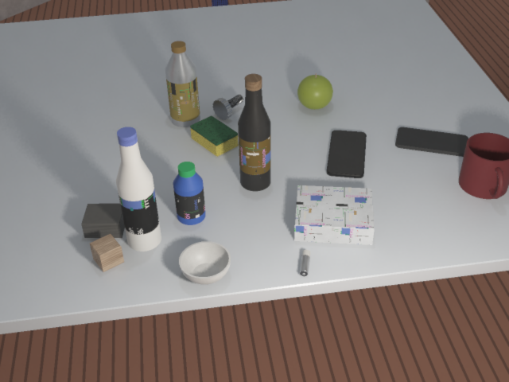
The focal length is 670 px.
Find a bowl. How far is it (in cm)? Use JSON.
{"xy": [204, 262], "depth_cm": 114.6}
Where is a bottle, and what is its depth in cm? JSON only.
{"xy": [182, 87], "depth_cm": 140.4}
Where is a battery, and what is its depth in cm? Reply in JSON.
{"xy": [305, 263], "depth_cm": 112.8}
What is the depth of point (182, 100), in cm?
142.5
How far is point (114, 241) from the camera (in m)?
1.140
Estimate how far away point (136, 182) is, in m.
1.085
